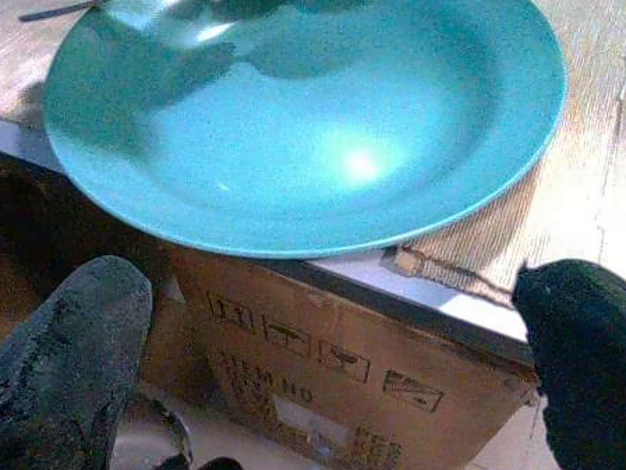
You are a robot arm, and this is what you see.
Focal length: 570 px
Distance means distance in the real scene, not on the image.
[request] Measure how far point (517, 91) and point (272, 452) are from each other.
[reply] about 73.7 cm
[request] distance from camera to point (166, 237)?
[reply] about 19.8 cm
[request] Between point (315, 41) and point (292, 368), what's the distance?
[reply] about 36.1 cm
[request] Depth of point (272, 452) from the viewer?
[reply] about 85.5 cm
